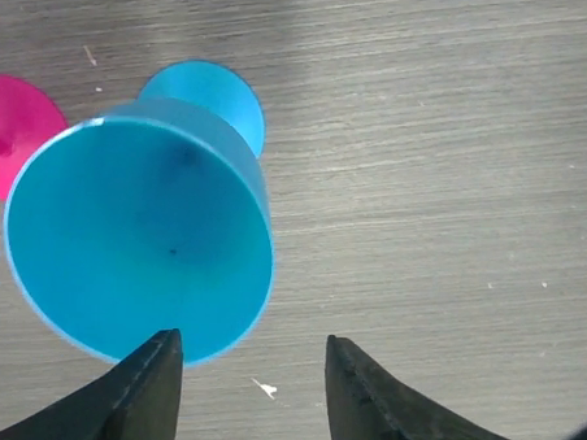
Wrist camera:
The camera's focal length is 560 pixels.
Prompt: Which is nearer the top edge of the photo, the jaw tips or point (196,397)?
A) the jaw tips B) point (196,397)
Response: A) the jaw tips

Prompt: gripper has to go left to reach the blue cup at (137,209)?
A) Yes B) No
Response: A) Yes

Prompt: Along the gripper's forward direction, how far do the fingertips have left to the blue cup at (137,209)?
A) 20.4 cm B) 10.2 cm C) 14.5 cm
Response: B) 10.2 cm

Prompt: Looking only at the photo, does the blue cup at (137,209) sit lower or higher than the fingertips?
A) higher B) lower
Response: A) higher

